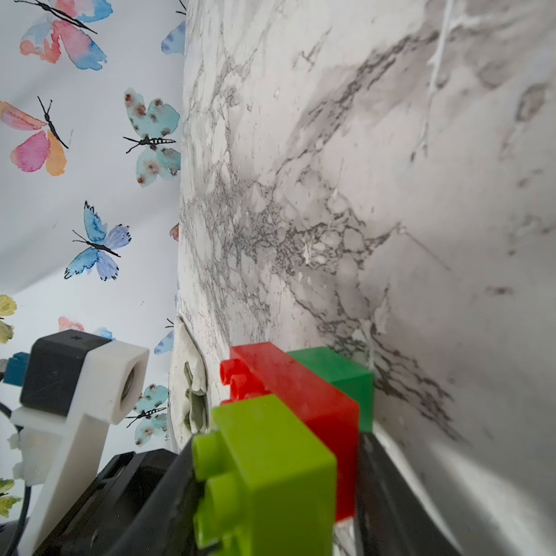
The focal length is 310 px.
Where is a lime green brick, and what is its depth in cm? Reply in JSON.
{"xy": [267, 468], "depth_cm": 6.2}
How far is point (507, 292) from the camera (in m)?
0.07
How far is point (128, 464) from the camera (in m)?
0.20
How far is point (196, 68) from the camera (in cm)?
39.9
